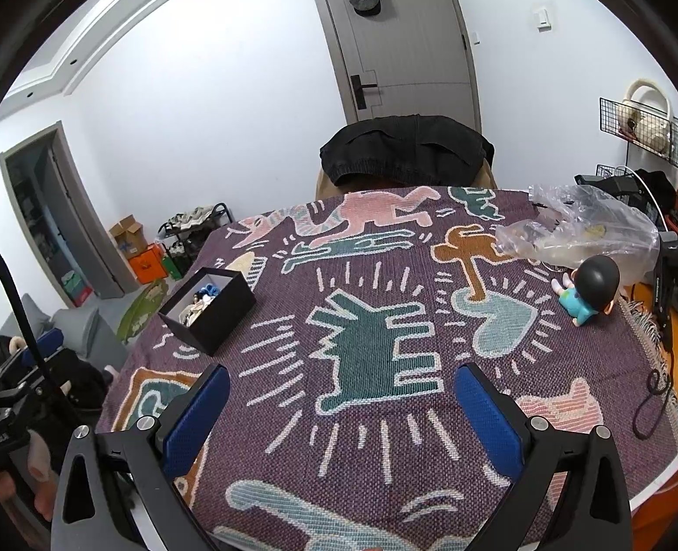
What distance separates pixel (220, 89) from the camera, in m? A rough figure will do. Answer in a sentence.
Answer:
It's 1.4m away.
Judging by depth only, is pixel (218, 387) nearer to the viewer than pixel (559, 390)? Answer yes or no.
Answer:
yes
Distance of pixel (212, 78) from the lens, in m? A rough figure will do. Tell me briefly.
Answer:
Roughly 1.3m from the viewpoint.
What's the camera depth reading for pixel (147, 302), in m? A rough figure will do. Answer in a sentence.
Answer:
I'd say 2.0m.
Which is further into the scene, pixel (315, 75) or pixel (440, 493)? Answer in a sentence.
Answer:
That's pixel (315, 75).
